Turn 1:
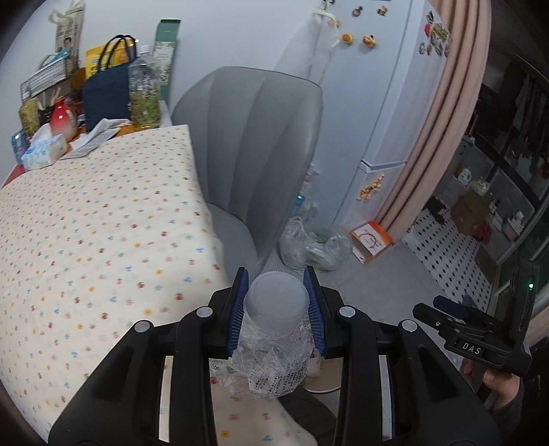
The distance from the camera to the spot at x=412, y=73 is 21 in.
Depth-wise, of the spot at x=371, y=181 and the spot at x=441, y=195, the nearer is the spot at x=371, y=181.
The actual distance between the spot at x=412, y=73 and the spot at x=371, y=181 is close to 22 in.
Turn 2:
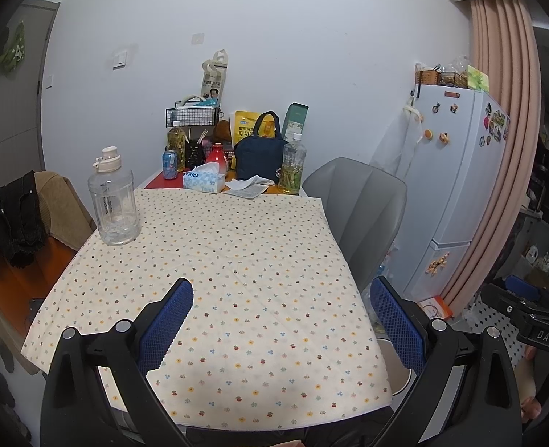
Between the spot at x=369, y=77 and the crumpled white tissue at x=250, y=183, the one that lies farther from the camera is the spot at x=369, y=77.
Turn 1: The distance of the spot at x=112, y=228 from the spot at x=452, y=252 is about 91 in.
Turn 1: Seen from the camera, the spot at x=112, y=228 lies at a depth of 9 in.
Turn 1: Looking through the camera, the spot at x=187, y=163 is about 14 in away.
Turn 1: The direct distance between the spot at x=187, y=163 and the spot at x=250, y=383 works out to 14 in.
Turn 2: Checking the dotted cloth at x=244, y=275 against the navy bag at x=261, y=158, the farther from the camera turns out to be the navy bag.
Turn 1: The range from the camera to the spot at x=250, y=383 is 4 in.
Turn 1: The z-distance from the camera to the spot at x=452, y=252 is 58 in.
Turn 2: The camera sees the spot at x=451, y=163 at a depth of 34 in.
